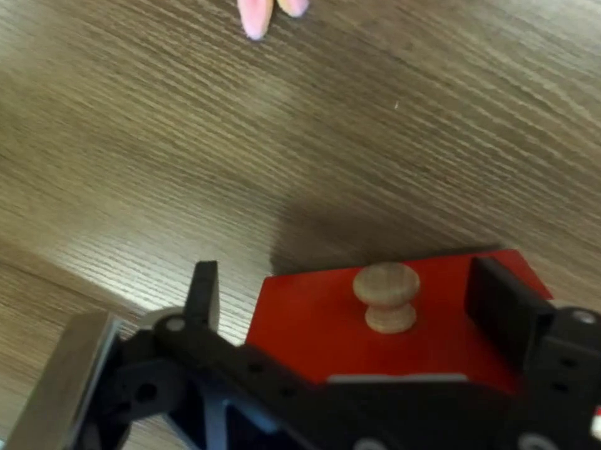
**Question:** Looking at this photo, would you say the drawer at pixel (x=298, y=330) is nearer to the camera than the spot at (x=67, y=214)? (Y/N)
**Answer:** Y.

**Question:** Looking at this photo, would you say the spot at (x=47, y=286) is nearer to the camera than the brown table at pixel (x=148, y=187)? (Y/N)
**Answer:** N.

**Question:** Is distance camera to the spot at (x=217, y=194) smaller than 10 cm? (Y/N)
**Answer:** N.

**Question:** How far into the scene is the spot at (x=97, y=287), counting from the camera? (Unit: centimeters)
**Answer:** 25.2 cm.

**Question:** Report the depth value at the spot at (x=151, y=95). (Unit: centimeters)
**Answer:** 20.3 cm.

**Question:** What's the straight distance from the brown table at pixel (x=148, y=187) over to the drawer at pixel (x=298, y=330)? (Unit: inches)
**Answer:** 4.1 in.

